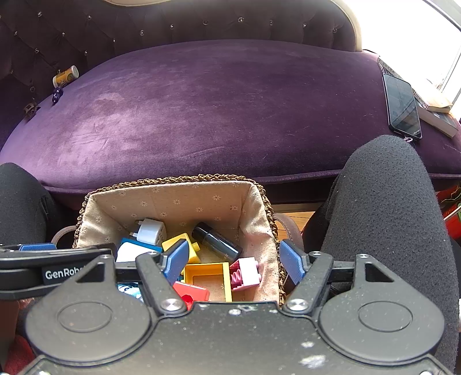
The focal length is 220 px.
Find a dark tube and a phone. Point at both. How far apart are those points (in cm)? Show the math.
Dark tube: pixel (216, 241), depth ≈ 26.3 cm
Phone: pixel (402, 106), depth ≈ 29.8 cm
Gap across the image ≈ 40.9 cm
Depth gap = 29.8 - 26.3 = 3.5 cm
Total distance = √(gap across the image² + depth gap²) = √(40.9² + 3.5²) = 41.0 cm
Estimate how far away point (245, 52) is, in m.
0.422
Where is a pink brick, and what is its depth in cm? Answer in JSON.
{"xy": [246, 273], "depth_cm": 21.4}
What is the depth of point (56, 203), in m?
0.248
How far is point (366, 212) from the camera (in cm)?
13.9
